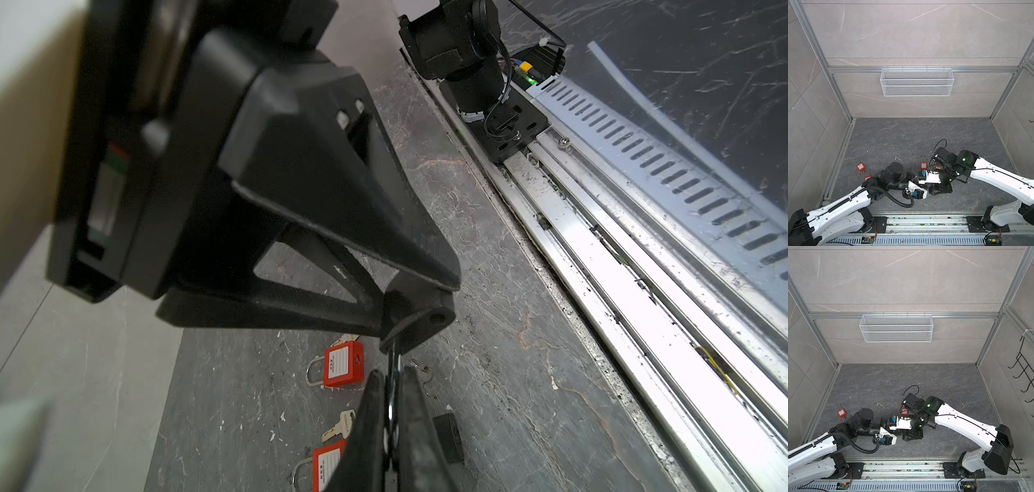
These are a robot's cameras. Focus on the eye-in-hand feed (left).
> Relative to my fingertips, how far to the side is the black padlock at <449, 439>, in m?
0.048 m right
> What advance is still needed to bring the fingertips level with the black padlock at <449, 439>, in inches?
2.8 in
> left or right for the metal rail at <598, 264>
Right
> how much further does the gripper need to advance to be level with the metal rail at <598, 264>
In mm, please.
133 mm
